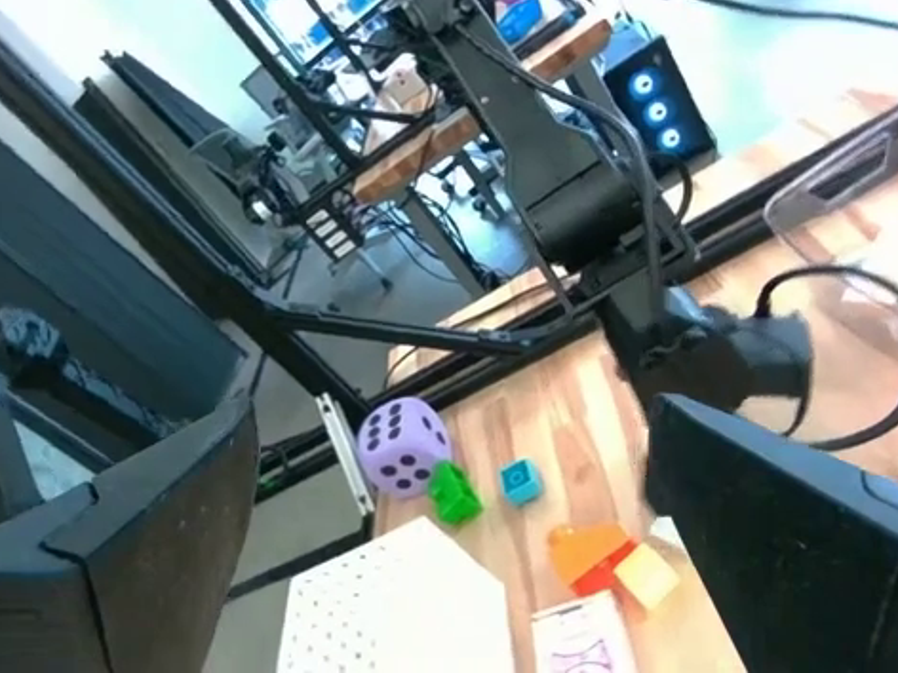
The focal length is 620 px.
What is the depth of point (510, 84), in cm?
38.9
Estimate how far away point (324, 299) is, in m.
3.583
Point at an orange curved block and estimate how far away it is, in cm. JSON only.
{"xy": [592, 548], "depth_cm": 48.0}
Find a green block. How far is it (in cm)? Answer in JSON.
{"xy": [453, 495], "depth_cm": 61.9}
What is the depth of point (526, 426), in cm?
66.5
